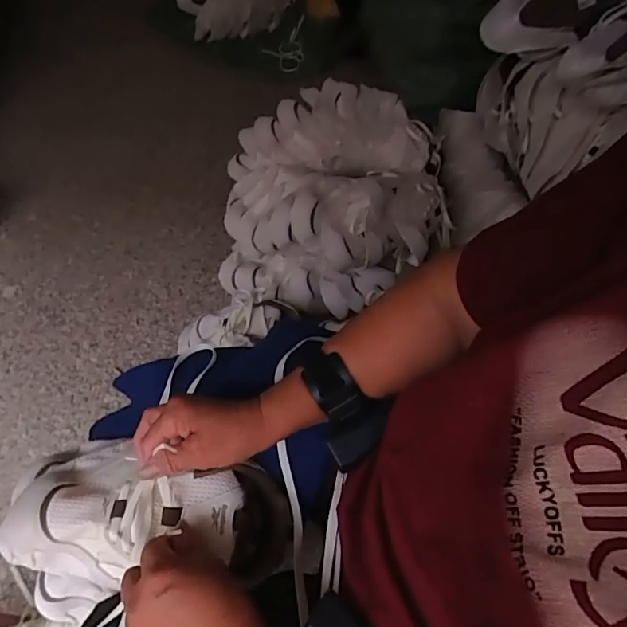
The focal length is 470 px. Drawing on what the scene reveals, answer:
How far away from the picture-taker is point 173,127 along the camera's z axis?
1.58m

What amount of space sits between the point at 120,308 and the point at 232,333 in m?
0.35

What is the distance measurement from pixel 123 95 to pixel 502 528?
170.7 cm

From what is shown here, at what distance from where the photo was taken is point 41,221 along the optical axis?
4.094 ft

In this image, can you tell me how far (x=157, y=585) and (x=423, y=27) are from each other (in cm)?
121.9

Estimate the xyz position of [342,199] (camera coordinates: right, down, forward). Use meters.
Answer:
(0.053, -0.211, 0.878)

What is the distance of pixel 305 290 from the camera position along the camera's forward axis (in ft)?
3.08

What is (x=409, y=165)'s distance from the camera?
3.070 ft

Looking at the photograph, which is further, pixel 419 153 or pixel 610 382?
pixel 419 153

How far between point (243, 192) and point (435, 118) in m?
0.55

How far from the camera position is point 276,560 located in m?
0.43

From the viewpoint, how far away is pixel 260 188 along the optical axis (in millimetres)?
919

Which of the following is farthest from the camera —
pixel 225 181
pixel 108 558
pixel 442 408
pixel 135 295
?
pixel 225 181

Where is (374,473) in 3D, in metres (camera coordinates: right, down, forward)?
(0.044, 0.119, 0.357)

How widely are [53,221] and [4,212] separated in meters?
0.13

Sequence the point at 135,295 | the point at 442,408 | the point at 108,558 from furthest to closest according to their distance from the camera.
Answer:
the point at 135,295, the point at 108,558, the point at 442,408

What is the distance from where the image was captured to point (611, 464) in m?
0.21

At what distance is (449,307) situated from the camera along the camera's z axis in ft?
1.22

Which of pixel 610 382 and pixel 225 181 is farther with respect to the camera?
pixel 225 181

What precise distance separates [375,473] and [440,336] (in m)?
0.12

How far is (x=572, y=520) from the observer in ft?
0.71

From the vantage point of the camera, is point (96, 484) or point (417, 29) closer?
point (96, 484)

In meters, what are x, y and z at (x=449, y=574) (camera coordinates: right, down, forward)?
(0.074, 0.143, 0.266)
